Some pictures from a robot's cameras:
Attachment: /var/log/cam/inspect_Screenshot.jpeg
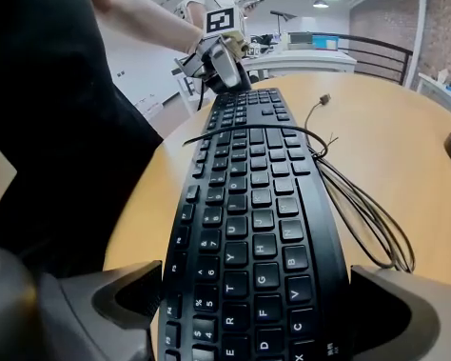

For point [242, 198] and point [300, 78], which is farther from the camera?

point [300, 78]

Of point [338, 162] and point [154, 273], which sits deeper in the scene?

point [338, 162]

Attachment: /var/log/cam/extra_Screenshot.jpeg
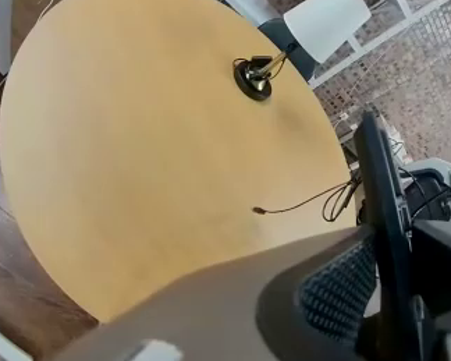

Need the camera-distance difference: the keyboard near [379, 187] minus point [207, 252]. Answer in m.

-0.29 metres

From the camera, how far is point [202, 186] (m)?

0.40 metres

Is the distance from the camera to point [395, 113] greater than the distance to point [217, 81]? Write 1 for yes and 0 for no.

1

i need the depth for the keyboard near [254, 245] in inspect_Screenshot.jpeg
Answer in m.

0.09 metres

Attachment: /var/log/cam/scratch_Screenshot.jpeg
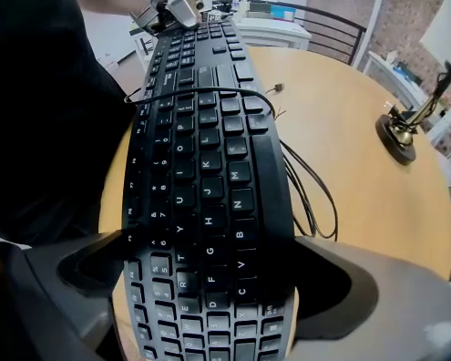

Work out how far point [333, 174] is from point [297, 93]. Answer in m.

0.20 metres

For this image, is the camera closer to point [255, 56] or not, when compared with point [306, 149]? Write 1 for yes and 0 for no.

0

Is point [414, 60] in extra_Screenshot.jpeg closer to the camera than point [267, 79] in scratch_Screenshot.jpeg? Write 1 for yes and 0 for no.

0

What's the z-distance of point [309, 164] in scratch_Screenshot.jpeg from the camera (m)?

0.19 metres

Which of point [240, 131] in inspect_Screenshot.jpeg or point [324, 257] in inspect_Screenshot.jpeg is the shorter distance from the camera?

point [324, 257] in inspect_Screenshot.jpeg

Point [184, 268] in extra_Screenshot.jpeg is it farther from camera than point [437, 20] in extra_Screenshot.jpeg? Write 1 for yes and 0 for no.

0

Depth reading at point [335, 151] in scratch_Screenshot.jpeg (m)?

0.20 metres

